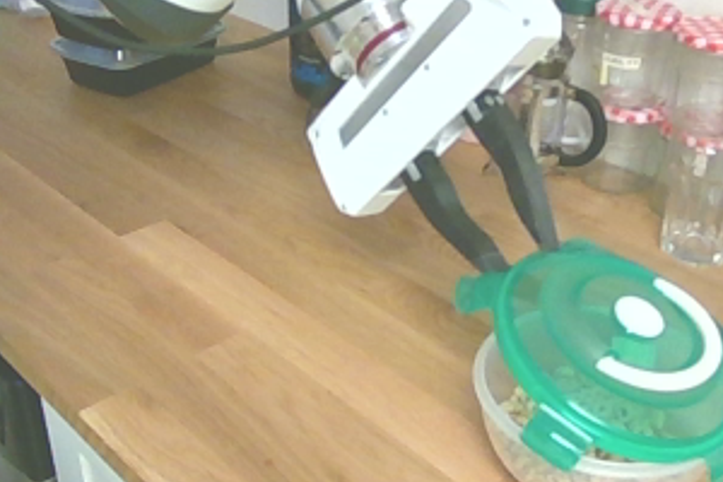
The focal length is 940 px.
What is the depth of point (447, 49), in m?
0.571
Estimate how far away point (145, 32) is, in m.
0.573
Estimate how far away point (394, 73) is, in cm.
60.6
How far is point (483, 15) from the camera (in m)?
0.549
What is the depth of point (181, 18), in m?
0.574
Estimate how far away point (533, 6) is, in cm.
53.0
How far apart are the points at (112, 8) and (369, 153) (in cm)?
18.5
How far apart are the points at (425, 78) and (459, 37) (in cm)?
3.6
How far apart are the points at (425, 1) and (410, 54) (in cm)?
3.6
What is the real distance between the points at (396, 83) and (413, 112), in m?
0.025
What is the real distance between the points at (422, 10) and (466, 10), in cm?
3.2
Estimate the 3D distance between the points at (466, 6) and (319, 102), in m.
0.152
